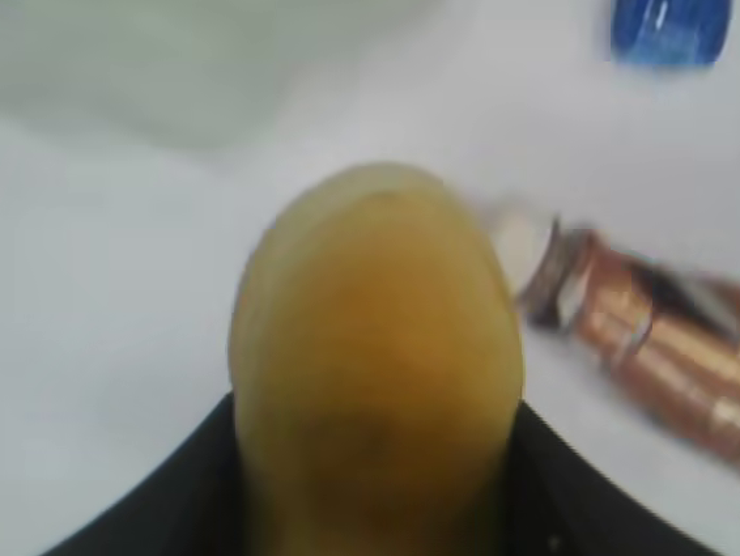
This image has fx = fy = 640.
Q1. Distance of point (738, 114) from the lens? I need it in m. Round it.
A1. 0.25

Q2. which one closer to camera, point (411, 181) or point (428, 451)?
A2. point (428, 451)

Q3. Which is further into the scene, point (639, 425) or point (8, 220)?
A3. point (639, 425)

Q4. From this vantage point, how far off is point (101, 245)? I need it in m. Round it.
A4. 0.23

Q5. How far is point (80, 72) from me, looking through this camera? I need it in m. Round it.
A5. 0.22

Q6. how far between point (101, 245) and point (639, 425)
I need it in m. Round it.
A6. 0.21

